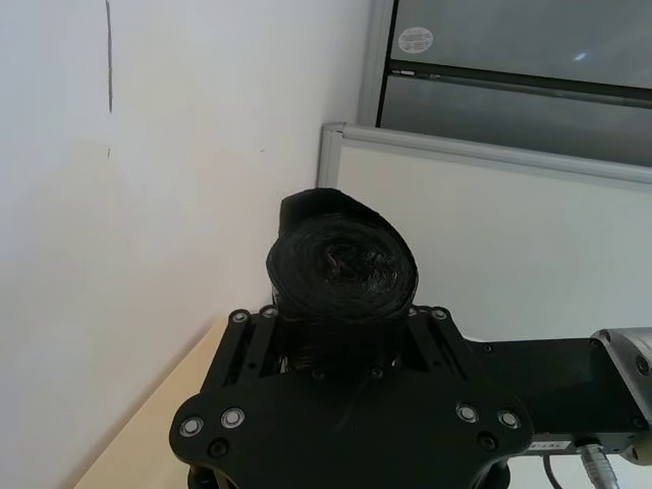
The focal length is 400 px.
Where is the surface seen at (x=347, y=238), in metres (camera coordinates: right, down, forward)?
(0.007, 0.000, 0.132)

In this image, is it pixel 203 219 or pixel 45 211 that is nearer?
pixel 45 211

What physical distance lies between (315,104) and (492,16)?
1.976 feet

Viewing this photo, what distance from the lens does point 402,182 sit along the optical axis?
716 mm

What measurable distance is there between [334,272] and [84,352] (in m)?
0.201

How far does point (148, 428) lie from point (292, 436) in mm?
259

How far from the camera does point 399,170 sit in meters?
0.708

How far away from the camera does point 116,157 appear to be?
229mm

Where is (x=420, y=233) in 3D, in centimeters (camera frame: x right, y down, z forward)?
(17.2, -0.8, 74.5)

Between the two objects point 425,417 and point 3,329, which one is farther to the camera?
point 3,329

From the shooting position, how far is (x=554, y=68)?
3.082 ft

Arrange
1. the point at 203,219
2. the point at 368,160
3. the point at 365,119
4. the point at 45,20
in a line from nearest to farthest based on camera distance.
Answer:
the point at 45,20, the point at 203,219, the point at 368,160, the point at 365,119

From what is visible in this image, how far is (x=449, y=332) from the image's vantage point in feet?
0.489

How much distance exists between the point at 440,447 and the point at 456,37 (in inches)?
40.89

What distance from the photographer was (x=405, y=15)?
3.107ft

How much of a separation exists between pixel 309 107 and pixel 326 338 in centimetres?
50.4

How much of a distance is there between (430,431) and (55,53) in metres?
0.210

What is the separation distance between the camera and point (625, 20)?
0.886 meters

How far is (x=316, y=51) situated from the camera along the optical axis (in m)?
0.534

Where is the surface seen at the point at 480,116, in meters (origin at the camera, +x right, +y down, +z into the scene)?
(0.384, -0.306, 1.004)

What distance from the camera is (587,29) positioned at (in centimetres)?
90.1

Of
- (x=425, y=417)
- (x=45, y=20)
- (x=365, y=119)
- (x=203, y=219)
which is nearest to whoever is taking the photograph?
(x=425, y=417)

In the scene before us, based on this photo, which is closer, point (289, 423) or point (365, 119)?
point (289, 423)
